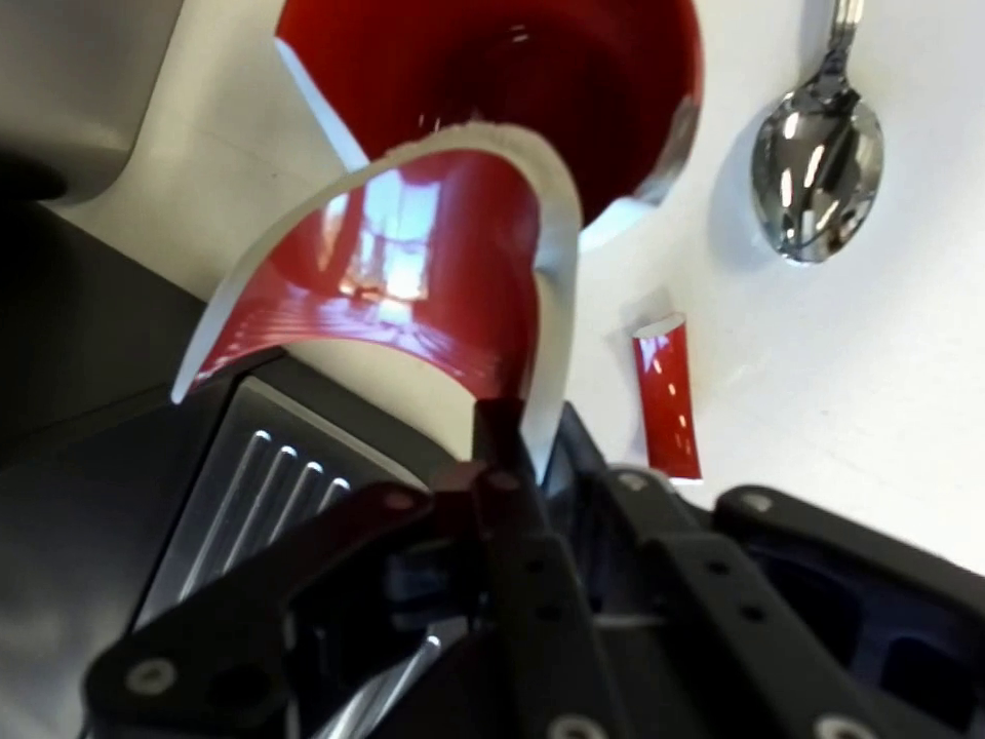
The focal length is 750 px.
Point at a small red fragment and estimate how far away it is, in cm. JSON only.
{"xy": [667, 406], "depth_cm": 25.3}
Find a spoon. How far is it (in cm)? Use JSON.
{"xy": [817, 174], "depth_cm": 21.6}
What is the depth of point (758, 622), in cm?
8.7
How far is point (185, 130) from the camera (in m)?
0.299
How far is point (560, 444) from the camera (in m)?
0.149
